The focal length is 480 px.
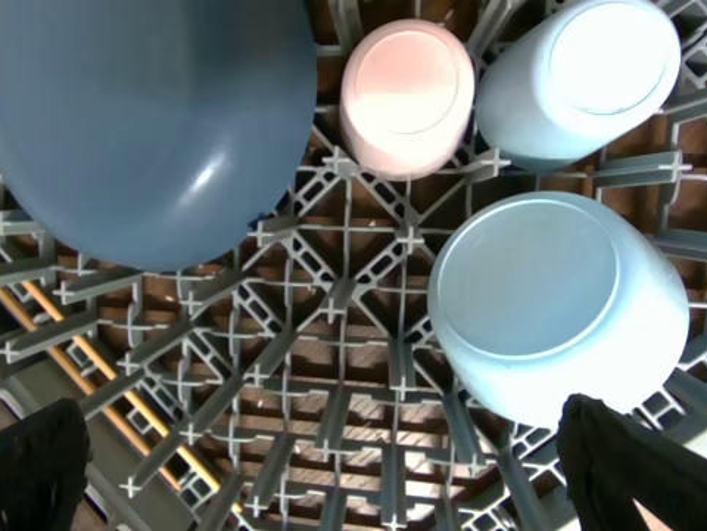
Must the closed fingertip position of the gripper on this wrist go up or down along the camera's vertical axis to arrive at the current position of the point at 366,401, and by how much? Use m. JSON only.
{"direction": "down", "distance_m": 0.062}

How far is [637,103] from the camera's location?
0.205 meters

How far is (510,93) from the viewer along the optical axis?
0.760ft

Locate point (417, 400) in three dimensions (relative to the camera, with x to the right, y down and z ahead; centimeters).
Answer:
(4.3, 9.1, 32.9)

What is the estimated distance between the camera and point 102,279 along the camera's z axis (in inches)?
11.53

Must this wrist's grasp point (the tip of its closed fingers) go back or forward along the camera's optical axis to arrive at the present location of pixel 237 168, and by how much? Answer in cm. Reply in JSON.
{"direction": "forward", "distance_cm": 12.9}

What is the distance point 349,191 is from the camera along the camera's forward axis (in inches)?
12.31

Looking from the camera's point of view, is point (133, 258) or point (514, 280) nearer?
point (514, 280)

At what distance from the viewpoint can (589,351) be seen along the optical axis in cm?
20.1

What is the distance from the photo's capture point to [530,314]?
0.216m

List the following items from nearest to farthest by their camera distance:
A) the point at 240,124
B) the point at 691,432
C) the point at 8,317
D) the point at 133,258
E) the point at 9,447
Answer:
the point at 9,447 < the point at 240,124 < the point at 133,258 < the point at 691,432 < the point at 8,317

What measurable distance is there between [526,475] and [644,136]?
0.226m

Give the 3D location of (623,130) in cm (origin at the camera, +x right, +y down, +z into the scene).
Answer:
(11.6, -5.8, 21.5)

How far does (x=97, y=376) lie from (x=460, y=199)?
29.0cm

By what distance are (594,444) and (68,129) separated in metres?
0.250

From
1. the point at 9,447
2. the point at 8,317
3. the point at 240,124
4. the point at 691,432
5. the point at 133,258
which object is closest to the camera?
the point at 9,447

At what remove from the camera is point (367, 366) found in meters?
0.334

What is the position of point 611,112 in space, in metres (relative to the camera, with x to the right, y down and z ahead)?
(0.107, -0.063, 0.206)

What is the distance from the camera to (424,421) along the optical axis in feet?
1.108

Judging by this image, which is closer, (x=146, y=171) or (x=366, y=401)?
(x=146, y=171)

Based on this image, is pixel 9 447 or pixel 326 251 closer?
pixel 9 447

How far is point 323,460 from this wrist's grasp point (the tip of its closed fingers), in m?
0.275

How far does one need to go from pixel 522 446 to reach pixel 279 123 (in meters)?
0.257

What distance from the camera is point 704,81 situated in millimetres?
286

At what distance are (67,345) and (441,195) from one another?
0.963 ft

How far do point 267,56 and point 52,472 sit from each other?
0.620ft

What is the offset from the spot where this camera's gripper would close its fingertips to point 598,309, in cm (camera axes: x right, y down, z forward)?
(10.7, -1.7, 10.8)
